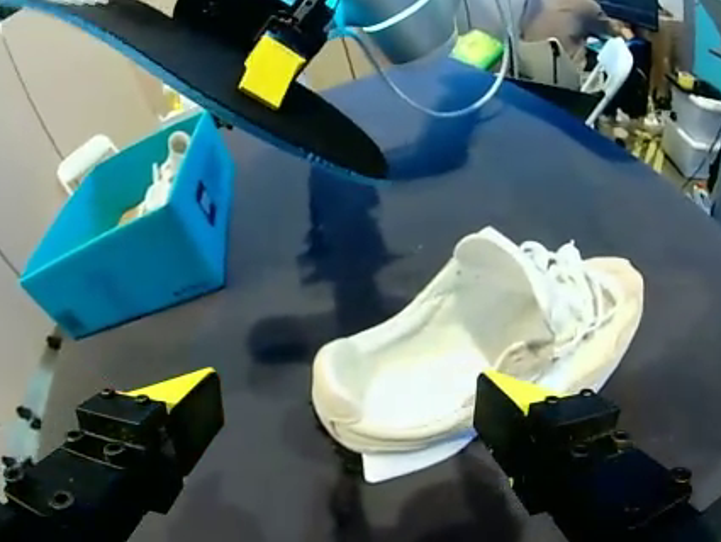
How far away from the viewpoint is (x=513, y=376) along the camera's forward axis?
18.4 cm

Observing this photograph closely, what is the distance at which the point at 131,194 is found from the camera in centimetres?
66.4

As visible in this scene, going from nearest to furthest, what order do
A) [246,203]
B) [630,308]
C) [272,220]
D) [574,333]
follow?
[574,333] → [630,308] → [272,220] → [246,203]

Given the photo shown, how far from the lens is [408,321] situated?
24.4 centimetres

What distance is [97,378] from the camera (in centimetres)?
37.5

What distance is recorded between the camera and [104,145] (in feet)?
5.806

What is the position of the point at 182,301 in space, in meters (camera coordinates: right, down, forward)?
(-0.237, 0.045, 0.437)

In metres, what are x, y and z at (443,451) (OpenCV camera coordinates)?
(0.062, 0.135, 0.239)

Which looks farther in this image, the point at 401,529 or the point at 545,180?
the point at 545,180

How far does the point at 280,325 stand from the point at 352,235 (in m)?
0.148

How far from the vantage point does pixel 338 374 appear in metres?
0.195

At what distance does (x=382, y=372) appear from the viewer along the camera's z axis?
9.14 inches

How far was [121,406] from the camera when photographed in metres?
0.066

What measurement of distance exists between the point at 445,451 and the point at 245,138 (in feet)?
2.613

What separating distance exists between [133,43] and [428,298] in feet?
0.739

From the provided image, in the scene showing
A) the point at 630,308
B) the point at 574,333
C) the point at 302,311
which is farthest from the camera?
the point at 302,311

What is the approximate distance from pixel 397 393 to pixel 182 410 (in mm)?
165

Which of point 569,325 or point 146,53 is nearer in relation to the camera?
point 146,53

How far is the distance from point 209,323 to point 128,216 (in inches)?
17.93

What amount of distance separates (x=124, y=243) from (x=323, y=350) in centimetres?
30.3

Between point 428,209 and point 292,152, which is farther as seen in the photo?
point 428,209

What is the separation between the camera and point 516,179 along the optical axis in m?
0.453

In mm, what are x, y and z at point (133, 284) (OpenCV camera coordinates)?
(-291, 23, 396)
